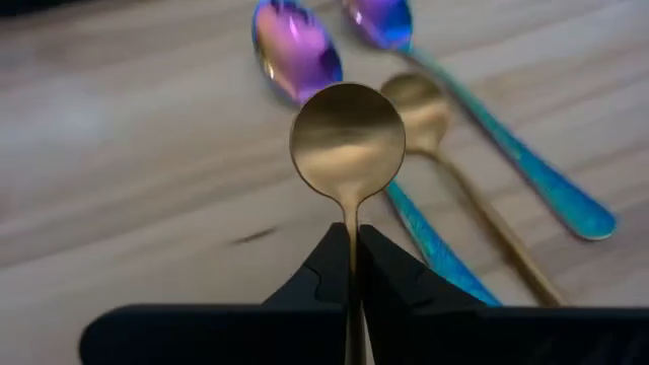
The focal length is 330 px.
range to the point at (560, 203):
5.7 inches.
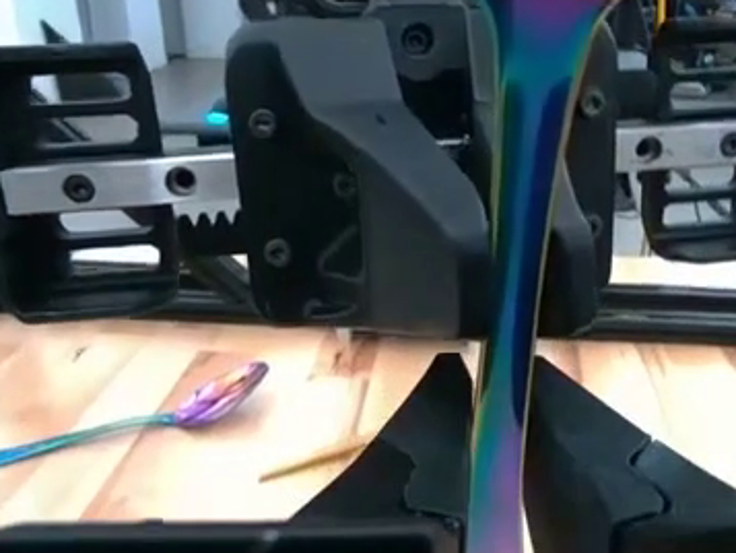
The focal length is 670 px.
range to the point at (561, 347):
21.1 inches.
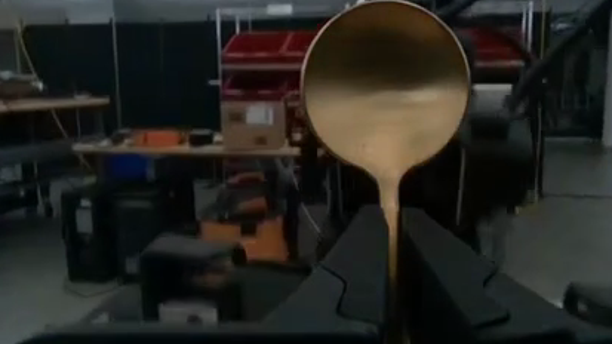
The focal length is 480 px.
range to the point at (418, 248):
3.3 inches.
